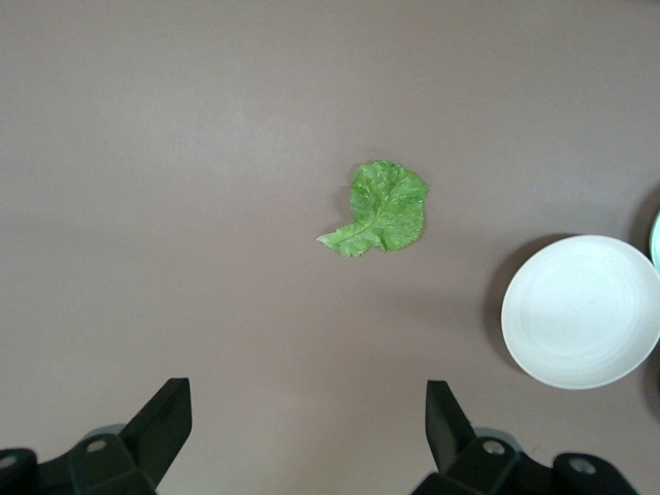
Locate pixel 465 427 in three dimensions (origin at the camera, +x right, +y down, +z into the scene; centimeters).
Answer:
(3.9, 5.2, 11.7)

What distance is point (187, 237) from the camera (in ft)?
1.987

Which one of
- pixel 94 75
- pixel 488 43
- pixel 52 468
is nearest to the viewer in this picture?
pixel 52 468

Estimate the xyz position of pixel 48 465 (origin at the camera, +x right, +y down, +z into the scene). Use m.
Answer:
(-0.075, 0.056, 0.104)

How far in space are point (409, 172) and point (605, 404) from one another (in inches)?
18.46

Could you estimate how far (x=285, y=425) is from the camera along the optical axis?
0.647 metres

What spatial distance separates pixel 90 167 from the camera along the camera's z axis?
596mm

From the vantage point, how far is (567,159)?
55.6 cm

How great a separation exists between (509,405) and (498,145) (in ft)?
1.300

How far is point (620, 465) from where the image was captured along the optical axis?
62.5cm

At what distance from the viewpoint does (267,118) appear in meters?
0.570

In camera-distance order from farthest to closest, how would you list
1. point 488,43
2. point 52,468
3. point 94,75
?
point 94,75, point 488,43, point 52,468

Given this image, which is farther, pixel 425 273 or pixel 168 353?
pixel 168 353

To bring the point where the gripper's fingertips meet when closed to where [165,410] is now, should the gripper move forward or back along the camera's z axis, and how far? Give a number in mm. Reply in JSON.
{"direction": "back", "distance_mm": 36}

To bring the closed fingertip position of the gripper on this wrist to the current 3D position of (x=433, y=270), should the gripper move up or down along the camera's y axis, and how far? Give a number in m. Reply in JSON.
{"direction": "up", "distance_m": 0.034}

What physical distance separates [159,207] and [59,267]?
7.67 inches

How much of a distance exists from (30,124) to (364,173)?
1.650 feet

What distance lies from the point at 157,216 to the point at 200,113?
165mm

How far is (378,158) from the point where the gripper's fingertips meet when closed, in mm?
458

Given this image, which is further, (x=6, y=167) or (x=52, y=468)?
(x=6, y=167)

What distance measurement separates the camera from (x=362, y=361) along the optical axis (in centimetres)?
62.2

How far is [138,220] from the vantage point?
0.606 metres

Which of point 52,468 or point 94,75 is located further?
point 94,75

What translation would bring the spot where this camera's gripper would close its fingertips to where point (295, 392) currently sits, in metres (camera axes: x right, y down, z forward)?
(-0.050, 0.162, 0.472)

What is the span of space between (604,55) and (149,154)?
25.63 inches

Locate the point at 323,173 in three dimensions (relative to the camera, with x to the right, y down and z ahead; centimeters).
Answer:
(-1.4, -11.3, 57.9)

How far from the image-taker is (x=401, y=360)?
0.618 metres
